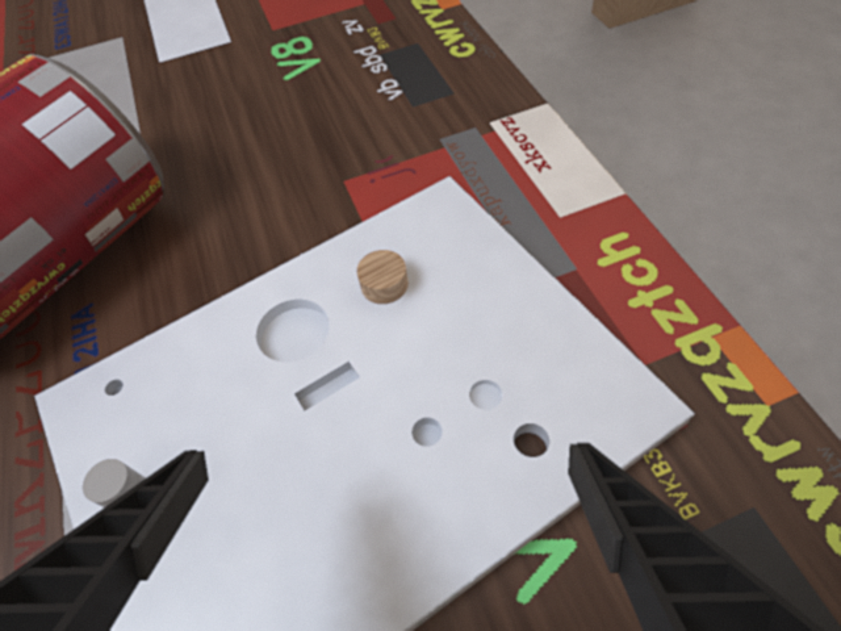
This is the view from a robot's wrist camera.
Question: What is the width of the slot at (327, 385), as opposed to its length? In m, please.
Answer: 0.009 m

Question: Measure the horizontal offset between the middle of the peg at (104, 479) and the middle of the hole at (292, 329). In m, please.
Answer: 0.078 m

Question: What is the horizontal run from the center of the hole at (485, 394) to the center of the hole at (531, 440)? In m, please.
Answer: 0.022 m

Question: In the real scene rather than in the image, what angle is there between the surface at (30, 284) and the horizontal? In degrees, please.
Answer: 76 degrees

